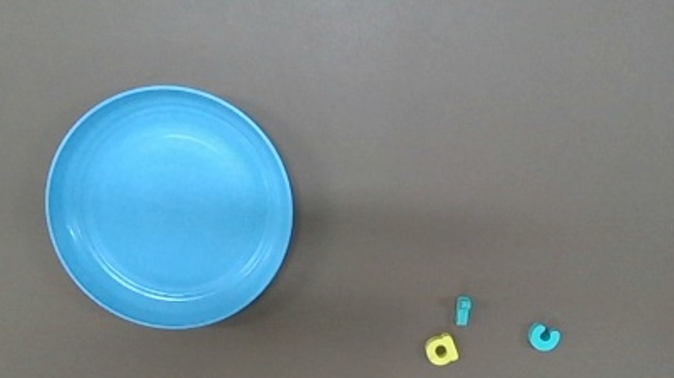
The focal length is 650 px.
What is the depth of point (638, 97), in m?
0.522
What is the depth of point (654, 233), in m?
0.544
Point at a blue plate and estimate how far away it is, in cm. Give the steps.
Pixel: (166, 186)
Opposite edges: (46, 196), (292, 218)
Size in pixels = √((292 - 46)² + (218 - 196)²) = 247 px
True size ≈ 19.8 cm
Depth = focal length × true size / size in pixels = 650 × 19.8 / 247 = 52.1 cm
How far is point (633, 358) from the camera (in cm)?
56.6
